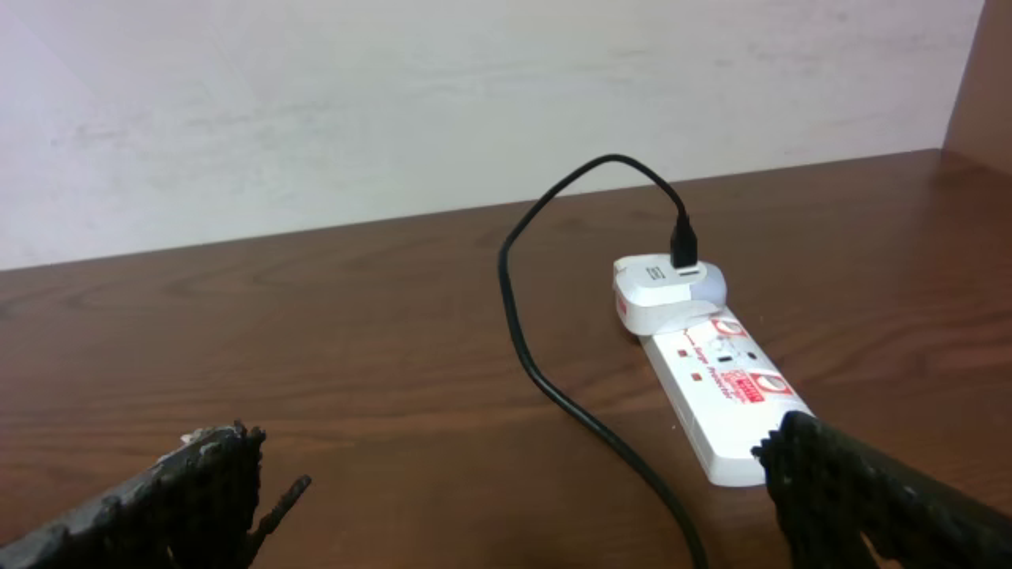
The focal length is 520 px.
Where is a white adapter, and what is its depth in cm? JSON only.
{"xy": [732, 395], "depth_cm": 28.9}
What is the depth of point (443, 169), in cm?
60.2
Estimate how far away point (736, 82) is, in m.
0.571
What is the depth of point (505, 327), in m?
0.411
